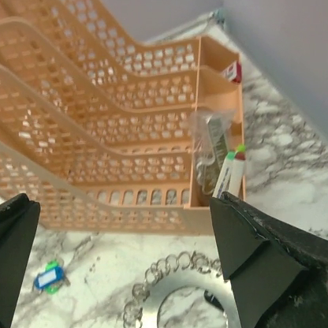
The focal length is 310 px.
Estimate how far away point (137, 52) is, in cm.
56.9
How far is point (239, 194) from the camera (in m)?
0.375
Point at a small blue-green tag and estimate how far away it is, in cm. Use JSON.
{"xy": [49, 277], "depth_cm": 46.0}
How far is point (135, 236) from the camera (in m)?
0.460
